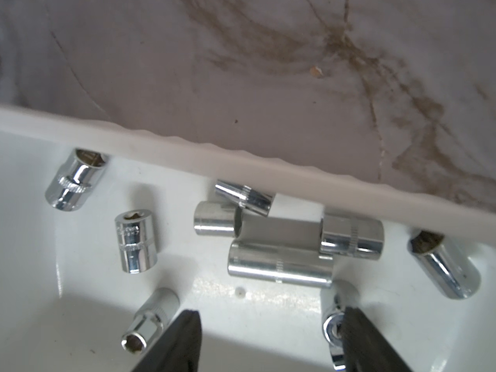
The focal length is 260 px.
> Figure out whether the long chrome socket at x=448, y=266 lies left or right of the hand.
right
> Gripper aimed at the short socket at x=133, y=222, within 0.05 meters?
no
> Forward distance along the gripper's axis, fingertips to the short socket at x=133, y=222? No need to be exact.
4 centimeters
